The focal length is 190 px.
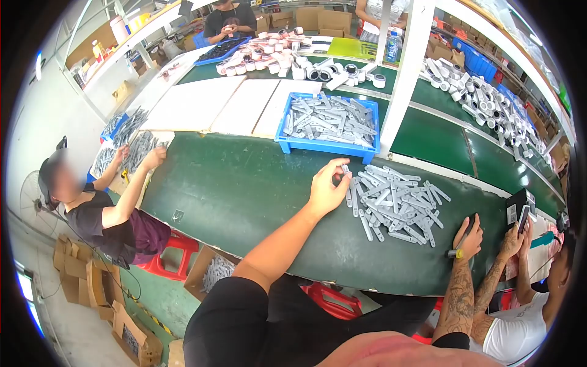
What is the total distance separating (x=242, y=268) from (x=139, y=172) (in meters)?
0.56

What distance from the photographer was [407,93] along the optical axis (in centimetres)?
32.0

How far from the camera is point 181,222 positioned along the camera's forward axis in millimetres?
562

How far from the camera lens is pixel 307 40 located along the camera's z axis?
0.93 metres

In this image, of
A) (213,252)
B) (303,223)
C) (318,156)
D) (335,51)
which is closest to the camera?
(303,223)

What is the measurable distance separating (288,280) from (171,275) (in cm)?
95.8

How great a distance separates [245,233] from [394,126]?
0.51 m

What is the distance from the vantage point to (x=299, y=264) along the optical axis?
1.535ft

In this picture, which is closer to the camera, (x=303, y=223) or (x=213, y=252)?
(x=303, y=223)

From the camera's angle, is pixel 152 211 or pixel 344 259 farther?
pixel 152 211

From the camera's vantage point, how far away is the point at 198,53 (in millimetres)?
1131

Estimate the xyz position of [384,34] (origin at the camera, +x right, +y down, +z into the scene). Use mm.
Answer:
(467, -813, 633)

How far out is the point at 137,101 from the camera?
0.98m

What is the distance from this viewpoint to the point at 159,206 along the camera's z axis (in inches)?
23.62

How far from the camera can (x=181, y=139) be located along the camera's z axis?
723 millimetres

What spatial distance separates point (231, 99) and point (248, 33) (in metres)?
1.16

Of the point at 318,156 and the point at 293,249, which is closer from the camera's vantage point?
the point at 293,249

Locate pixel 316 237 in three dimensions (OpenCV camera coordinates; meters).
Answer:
(0.058, 0.126, 0.489)

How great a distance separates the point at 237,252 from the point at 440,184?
0.69 metres

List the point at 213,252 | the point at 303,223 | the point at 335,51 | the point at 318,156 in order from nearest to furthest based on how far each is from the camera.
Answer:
the point at 303,223
the point at 318,156
the point at 335,51
the point at 213,252

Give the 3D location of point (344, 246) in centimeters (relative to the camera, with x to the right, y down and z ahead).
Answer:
(13.2, 14.8, 47.0)

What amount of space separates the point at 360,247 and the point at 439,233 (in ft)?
0.88

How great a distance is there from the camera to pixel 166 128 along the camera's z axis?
0.76 m
